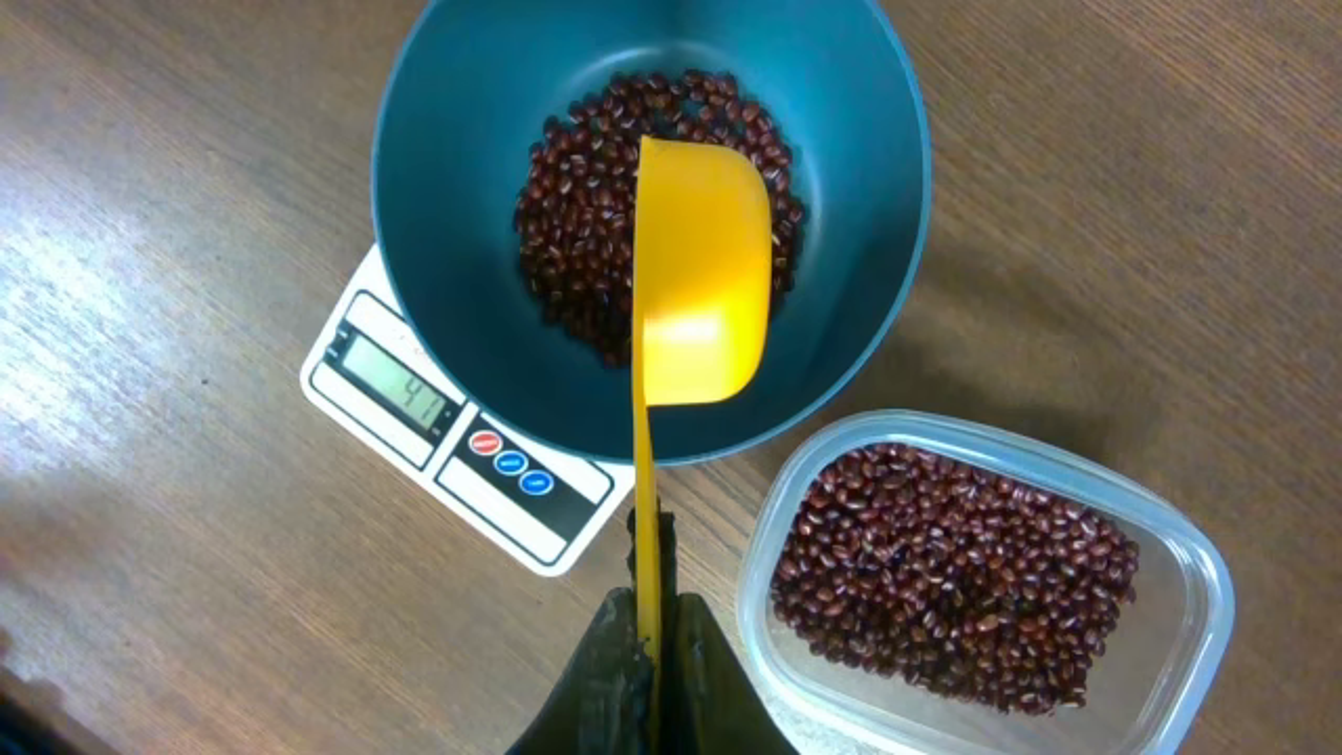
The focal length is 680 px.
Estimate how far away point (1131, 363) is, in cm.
29.1
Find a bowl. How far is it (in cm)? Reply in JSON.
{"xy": [510, 59], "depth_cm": 23.6}
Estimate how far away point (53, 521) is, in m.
0.348
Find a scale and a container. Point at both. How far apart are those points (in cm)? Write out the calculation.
Scale: at (533, 493), depth ~ 30.2 cm
Container: at (1154, 672), depth ~ 24.4 cm
Gap in the image plane ~ 24.1 cm
Depth gap = 30.2 - 24.4 = 5.8 cm
Straight-line distance = sqrt(gap in the image plane**2 + depth gap**2) = sqrt(24.1**2 + 5.8**2) = 24.8 cm
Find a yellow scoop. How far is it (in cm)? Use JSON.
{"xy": [701, 221], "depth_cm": 13.6}
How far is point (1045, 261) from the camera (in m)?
0.290
